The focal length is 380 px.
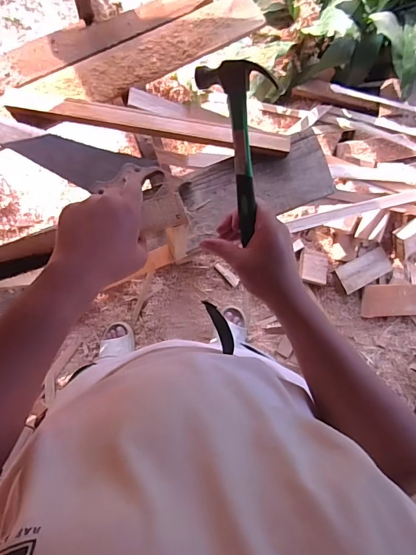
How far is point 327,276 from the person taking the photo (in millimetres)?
1426

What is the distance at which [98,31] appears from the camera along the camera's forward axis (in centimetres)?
82.3

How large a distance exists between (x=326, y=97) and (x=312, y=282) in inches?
26.54

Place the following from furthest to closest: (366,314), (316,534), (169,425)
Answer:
(366,314) > (169,425) > (316,534)

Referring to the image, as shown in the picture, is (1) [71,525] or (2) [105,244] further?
(2) [105,244]

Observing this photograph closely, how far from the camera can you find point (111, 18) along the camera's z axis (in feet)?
2.743

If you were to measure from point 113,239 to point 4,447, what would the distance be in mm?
225

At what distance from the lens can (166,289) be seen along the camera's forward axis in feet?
4.654

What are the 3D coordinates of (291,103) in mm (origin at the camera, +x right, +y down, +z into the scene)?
(304, -634, 1398)

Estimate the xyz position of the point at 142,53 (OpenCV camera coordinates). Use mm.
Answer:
(-140, -479, 826)

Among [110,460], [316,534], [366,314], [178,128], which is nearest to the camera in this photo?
[316,534]

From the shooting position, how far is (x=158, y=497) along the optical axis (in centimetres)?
23.6

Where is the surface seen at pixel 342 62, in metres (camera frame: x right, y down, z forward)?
(0.440, -0.702, 1.251)

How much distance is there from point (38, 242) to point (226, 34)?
26.92 inches

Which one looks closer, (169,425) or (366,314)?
(169,425)

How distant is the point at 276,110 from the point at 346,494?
139.1cm

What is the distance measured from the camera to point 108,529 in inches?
8.37

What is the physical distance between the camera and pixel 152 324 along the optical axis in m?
1.403

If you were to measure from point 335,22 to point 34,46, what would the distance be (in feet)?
2.509

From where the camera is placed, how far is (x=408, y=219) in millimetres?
1463

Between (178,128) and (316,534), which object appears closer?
(316,534)

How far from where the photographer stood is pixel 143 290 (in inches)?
54.89

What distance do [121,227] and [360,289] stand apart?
3.948ft
